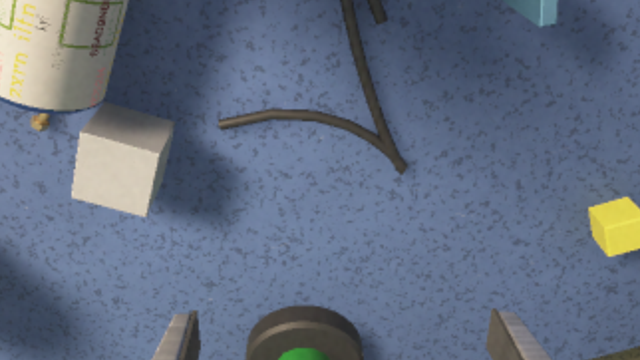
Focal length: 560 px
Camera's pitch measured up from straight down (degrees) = 30
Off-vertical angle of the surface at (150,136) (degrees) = 0
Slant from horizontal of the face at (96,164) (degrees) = 0
